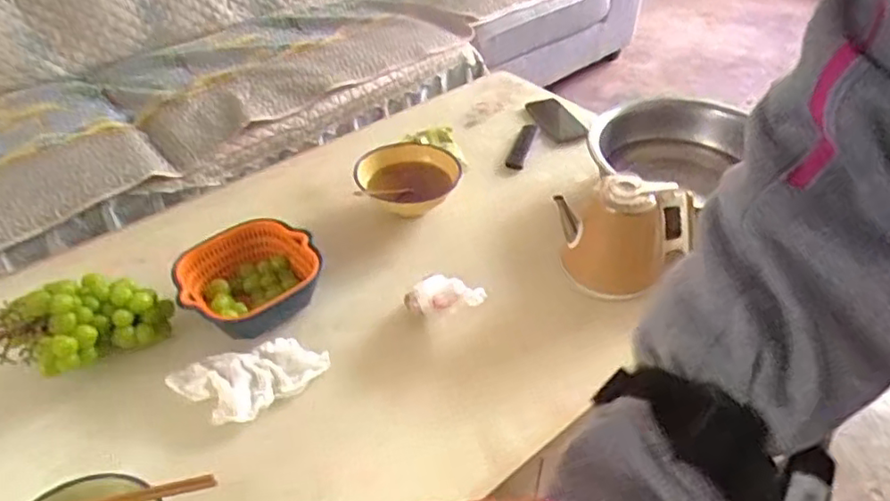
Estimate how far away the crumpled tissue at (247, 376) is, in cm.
80.9
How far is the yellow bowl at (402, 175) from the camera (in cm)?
107.8
